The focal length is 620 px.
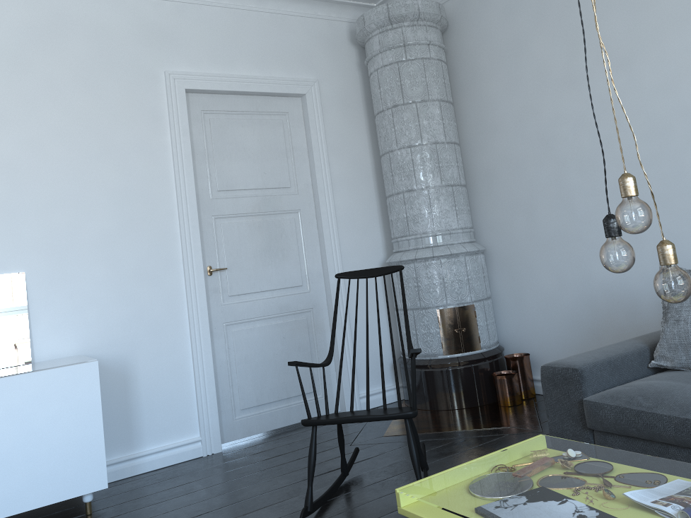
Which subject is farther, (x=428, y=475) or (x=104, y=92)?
(x=104, y=92)

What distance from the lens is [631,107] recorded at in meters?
3.54

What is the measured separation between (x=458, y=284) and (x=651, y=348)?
1.52 meters

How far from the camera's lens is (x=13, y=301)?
137 inches

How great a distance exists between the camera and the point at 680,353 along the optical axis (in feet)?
9.08

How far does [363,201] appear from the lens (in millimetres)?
4790

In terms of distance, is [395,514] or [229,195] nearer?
[395,514]

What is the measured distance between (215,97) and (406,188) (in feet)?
4.91

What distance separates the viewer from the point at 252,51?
439 centimetres

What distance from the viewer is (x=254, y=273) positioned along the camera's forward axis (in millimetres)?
4329

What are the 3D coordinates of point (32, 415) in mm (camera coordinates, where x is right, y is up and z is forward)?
(-1470, -729, 3029)

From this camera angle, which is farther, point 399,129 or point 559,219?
point 399,129

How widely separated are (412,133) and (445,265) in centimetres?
97

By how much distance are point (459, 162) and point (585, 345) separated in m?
1.51

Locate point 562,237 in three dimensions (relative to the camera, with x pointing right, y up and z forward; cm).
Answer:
(142, 14, 407)

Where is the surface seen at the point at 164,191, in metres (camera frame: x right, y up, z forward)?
(-1.17, 0.44, 3.99)

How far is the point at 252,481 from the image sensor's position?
3.37 m

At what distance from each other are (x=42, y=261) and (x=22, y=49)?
50.1 inches

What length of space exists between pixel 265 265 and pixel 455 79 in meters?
2.04

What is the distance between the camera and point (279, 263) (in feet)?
14.5

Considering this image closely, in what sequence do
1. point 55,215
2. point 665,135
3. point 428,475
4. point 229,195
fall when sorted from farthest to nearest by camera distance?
point 229,195
point 55,215
point 665,135
point 428,475

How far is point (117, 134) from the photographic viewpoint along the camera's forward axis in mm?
3857

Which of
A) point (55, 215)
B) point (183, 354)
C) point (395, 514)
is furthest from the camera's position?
point (183, 354)
